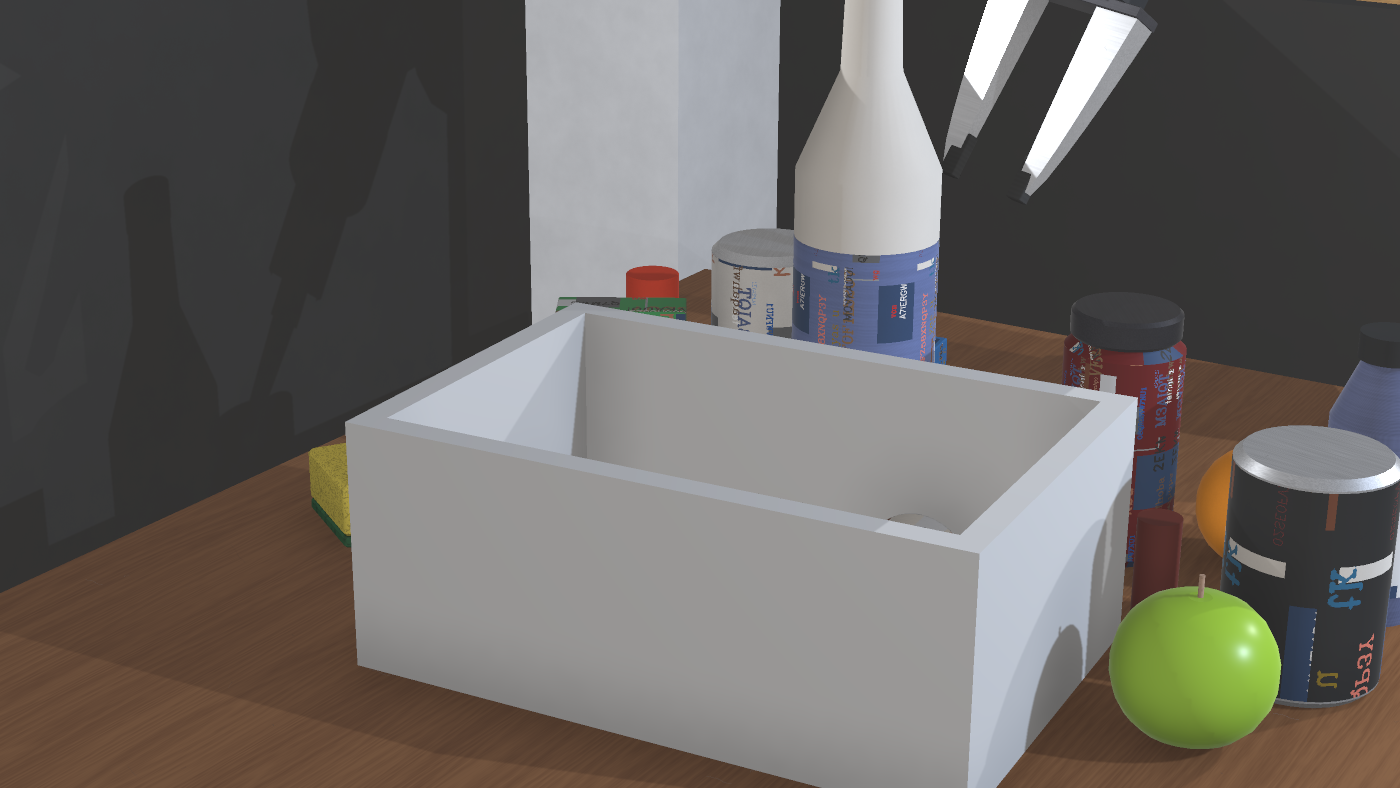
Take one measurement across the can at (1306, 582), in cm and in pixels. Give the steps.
Actual span ~ 12.7 cm
Endpoints: (1295, 706), (1321, 426)
Apparent span = sqrt((1321 - 1295)**2 + (706 - 426)**2) = 281 px
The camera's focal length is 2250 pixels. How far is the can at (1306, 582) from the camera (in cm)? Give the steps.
Distance = focal length * actual span / apparent span = 2250 * 12.7 / 281 = 101.7 cm
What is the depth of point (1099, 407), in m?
1.023
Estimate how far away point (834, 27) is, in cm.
166.6
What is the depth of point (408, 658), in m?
1.025
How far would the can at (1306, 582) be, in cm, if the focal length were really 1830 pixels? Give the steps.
Distance = focal length * actual span / apparent span = 1830 * 12.7 / 281 = 82.7 cm
